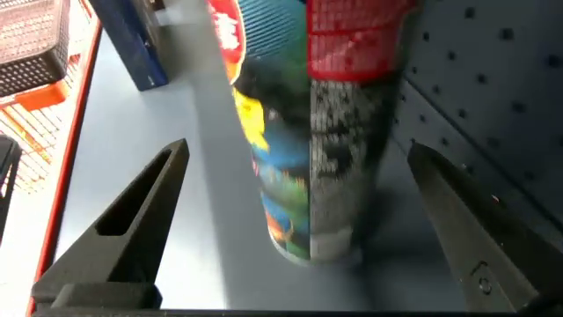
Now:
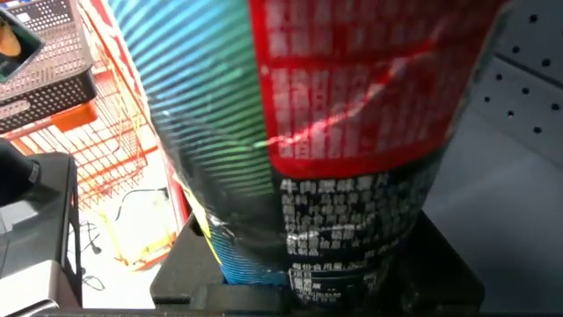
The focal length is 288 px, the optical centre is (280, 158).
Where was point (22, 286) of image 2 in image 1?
out of view
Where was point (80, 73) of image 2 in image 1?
[42, 53]
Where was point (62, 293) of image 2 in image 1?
out of view
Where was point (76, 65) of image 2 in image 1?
[37, 46]
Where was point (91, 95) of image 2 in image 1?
[58, 76]
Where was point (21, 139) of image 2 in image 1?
out of view
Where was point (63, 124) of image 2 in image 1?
[29, 103]
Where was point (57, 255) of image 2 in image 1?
out of view
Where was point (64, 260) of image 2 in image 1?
out of view
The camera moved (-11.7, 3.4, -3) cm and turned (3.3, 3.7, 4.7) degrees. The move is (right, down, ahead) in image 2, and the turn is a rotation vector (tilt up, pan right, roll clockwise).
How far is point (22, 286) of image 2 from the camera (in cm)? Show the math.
In image 1: out of view, so can't triangulate
Depth: about 32.2 cm
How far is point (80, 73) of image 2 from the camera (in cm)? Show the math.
In image 1: (42, 53)
Lens distortion: small
With the camera's turn undone = (42, 53) rotated by (-3.3, -3.7, -4.7) degrees = (6, 87)
Parallax in x = 6 - 80 = -74 px
Pixels from centre = 6 - 280 = -274 px
Depth = (focal length * move right - pixels from centre * move ahead) / parallax = (288 * (-11.7) - (-274) * (-3)) / (-74) = (-3369.6 - 822) / (-74) = -4191.6 / (-74) = 56.6 cm
